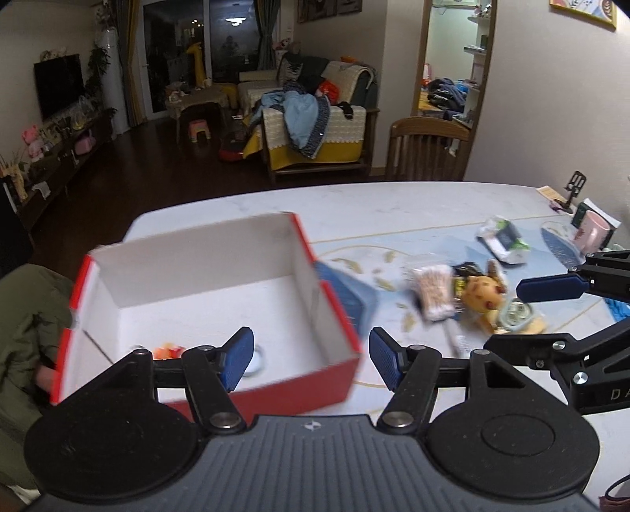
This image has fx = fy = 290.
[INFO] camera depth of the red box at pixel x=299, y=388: 23 cm
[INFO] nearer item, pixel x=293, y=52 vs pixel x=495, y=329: Pixel x=495, y=329
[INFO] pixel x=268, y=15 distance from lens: 324 cm
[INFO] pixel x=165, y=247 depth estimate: 34 cm
